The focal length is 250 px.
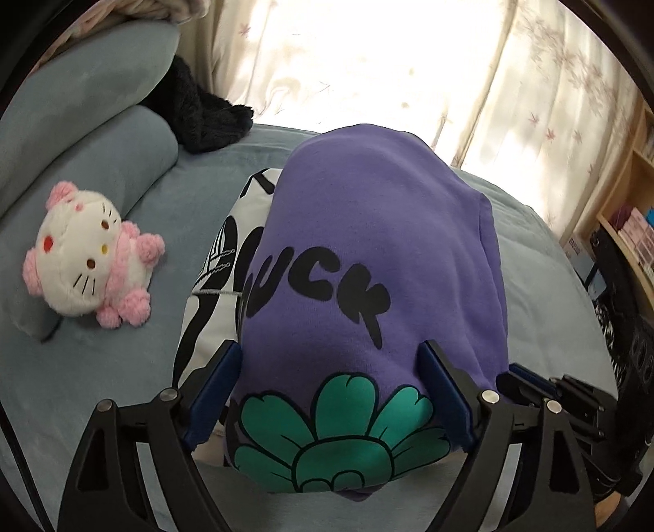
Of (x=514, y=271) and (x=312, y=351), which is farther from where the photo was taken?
(x=514, y=271)

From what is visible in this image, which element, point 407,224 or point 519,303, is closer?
point 407,224

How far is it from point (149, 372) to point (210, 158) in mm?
578

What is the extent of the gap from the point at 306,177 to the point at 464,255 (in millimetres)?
123

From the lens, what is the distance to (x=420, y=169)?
185 mm

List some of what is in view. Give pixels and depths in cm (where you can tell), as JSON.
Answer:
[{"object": "folded purple sweatshirt", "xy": [368, 229], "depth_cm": 12.5}, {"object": "folded black-and-white garment", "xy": [217, 278], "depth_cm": 18.8}, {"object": "bed", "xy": [102, 389]}]

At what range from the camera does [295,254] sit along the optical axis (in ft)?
0.39

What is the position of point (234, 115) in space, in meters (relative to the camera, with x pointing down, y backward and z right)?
(-0.519, -0.646, -0.301)

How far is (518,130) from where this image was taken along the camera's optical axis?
638 millimetres

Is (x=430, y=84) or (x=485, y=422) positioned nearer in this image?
(x=485, y=422)

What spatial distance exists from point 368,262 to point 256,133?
0.82 meters

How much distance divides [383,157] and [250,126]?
712mm

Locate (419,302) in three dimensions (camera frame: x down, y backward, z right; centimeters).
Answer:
(1.2, -11.5, 4.4)

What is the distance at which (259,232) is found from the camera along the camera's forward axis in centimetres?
20.8

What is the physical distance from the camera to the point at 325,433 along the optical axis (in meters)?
0.08

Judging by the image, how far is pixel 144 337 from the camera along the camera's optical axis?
0.28m

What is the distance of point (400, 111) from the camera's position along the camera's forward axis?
70.5 centimetres

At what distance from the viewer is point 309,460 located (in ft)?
0.27
